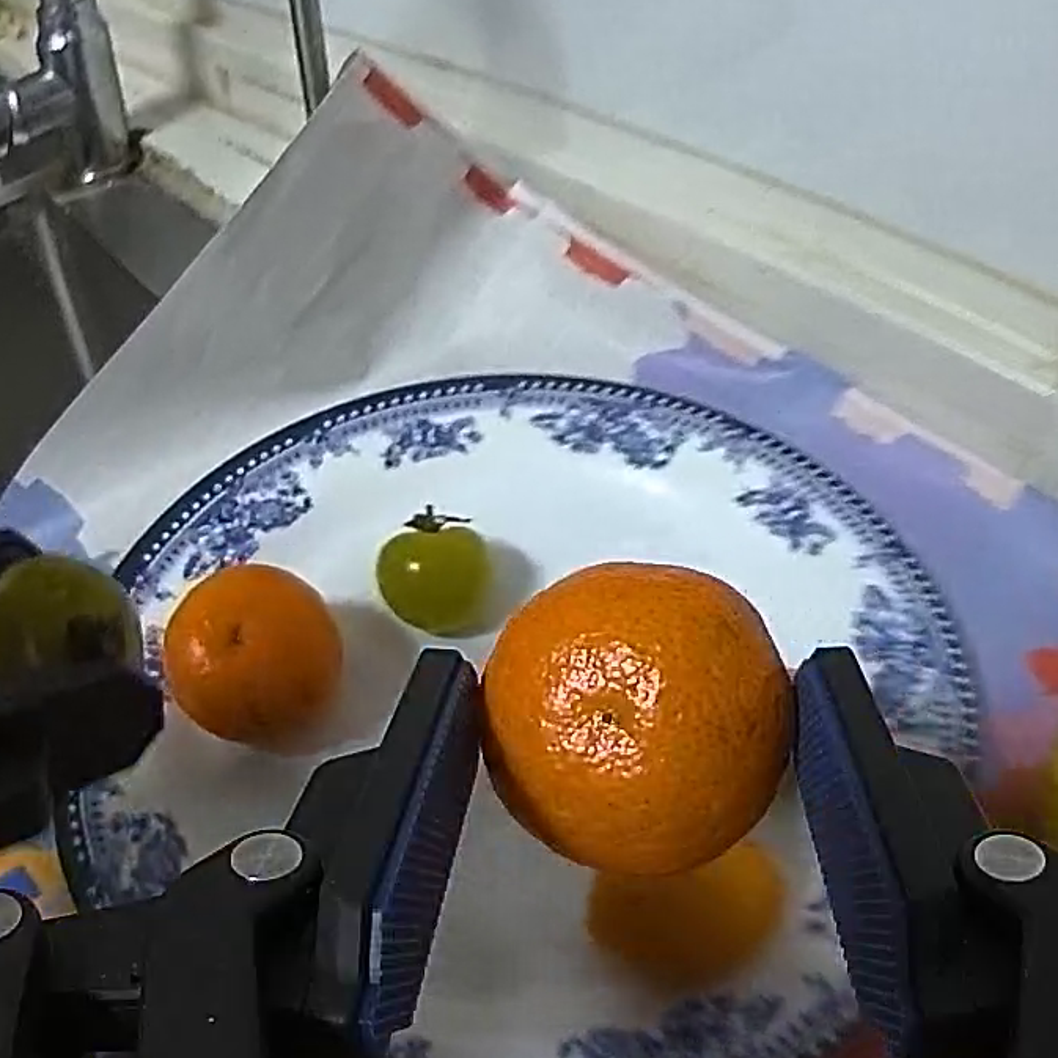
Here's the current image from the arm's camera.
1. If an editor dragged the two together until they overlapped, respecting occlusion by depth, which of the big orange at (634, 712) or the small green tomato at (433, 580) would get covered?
The small green tomato
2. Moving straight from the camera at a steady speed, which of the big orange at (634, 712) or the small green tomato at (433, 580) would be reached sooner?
The big orange
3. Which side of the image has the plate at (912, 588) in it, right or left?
Right
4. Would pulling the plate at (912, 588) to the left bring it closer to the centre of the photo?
Yes
